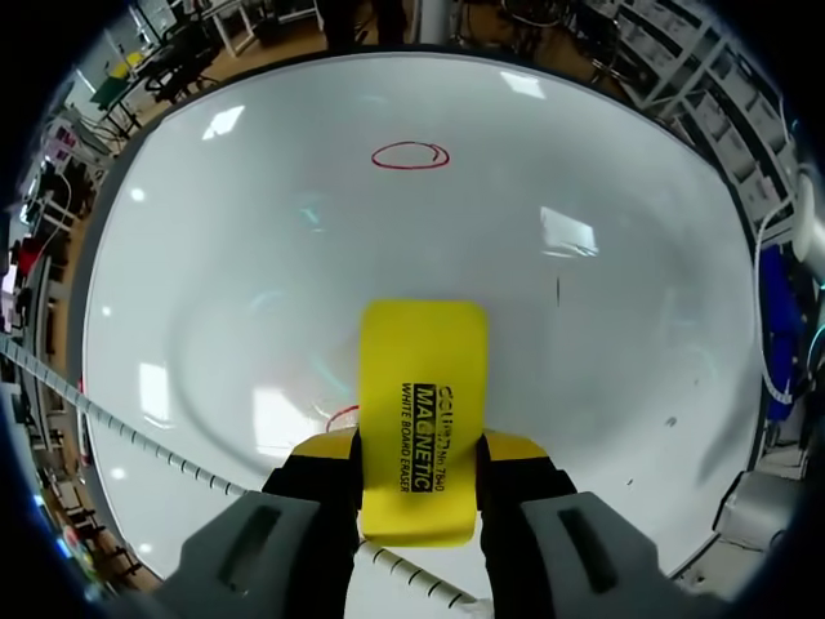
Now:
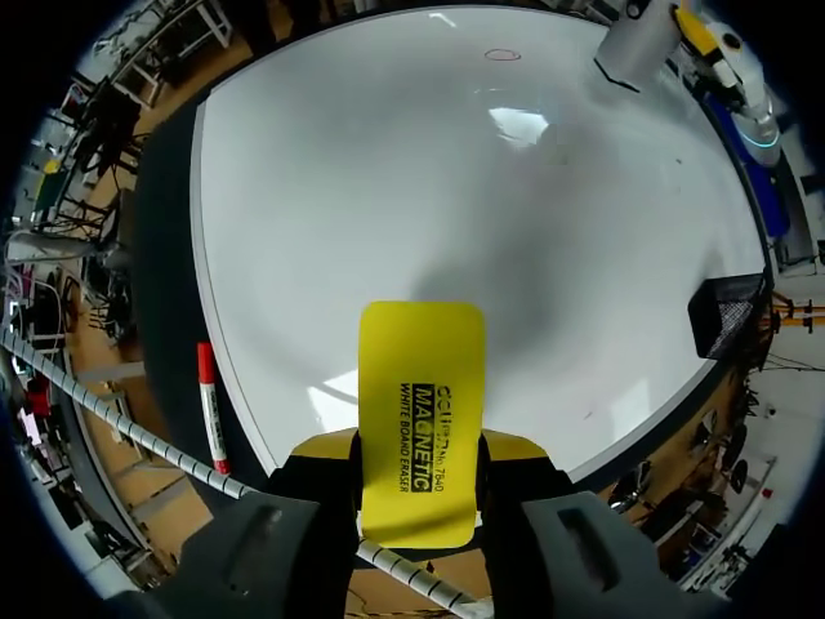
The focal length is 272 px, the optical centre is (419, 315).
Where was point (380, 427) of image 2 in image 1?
moved
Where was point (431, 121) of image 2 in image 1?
[206, 291]
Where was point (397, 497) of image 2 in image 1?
moved
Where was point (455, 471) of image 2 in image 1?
moved
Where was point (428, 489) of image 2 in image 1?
moved
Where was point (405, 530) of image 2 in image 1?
moved
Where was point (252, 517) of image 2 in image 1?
on the gripper
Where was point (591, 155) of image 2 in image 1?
hidden
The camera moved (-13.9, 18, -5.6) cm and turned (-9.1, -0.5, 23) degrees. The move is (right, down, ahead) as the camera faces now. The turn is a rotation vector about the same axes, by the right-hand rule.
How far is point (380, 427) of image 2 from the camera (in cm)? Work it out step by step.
Match in image 1: it moved, so can't triangulate
Depth by eye ≈ 9.3 cm
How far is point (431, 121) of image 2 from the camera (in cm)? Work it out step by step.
Match in image 1: (206, 291)
Lens distortion: too large to triangulate
Depth by eye ≈ 18.7 cm
